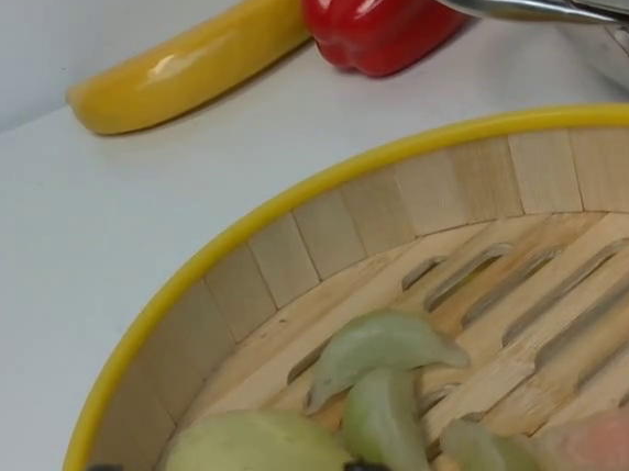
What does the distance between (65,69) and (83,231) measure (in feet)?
0.43

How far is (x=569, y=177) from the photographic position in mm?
319

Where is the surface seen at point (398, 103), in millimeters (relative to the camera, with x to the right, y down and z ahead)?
(36, -57, 442)

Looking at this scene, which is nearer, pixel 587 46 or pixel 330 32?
pixel 587 46

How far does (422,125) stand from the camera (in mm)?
423

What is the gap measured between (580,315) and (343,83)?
0.21 metres

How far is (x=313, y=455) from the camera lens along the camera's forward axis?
0.791 ft

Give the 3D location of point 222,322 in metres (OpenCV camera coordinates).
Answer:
(-0.031, 0.029, 0.329)

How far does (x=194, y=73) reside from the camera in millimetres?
474

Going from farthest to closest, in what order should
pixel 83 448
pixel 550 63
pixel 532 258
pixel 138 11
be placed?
pixel 138 11
pixel 550 63
pixel 532 258
pixel 83 448

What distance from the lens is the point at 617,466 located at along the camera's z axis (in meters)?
0.23

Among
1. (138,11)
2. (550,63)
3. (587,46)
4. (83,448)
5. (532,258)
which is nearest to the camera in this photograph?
(83,448)

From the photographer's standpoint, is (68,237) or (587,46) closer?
(587,46)

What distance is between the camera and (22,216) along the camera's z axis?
0.47 m

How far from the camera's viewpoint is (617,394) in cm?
26.5

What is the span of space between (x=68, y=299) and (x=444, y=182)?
16.7 centimetres

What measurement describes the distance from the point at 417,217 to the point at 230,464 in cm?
13.1

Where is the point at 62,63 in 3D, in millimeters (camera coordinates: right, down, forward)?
(-136, -93, 530)

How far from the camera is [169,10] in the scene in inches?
20.83

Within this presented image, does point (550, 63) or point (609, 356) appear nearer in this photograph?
point (609, 356)

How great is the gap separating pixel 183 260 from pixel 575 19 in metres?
0.17

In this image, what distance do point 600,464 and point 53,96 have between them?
15.40 inches

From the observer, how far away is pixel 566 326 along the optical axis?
290 mm
